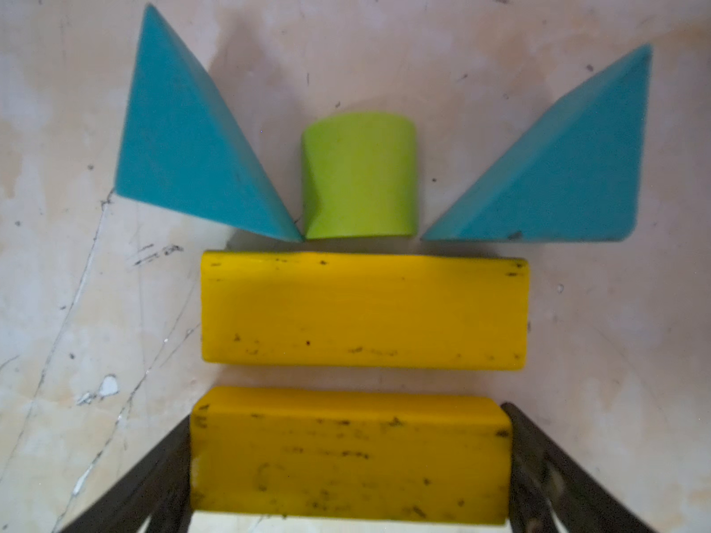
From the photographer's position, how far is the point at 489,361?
86mm

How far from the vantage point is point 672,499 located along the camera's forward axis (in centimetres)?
10.6

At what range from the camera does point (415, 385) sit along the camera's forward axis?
100mm

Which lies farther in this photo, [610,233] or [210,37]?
[210,37]

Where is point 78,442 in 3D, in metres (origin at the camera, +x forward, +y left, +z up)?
(0.096, 0.094, -0.055)

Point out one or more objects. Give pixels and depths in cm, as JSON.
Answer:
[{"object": "lime-green stub", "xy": [358, 176], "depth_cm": 8.1}, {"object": "yellow bar", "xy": [362, 313], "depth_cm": 8.3}]

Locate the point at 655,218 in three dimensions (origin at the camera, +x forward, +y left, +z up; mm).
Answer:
(101, -96, 14)

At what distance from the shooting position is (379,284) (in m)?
0.08

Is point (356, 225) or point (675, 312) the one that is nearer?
point (356, 225)

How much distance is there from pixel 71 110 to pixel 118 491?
10.5 centimetres

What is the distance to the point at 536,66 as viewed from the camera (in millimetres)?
97

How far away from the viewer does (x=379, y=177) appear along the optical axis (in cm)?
8.1

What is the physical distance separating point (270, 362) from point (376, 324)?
0.103ft

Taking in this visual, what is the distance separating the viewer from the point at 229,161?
0.07 m

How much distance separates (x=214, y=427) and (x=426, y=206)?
87 millimetres

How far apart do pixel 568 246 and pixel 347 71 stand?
0.288ft

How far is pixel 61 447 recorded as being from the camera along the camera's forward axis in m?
0.10
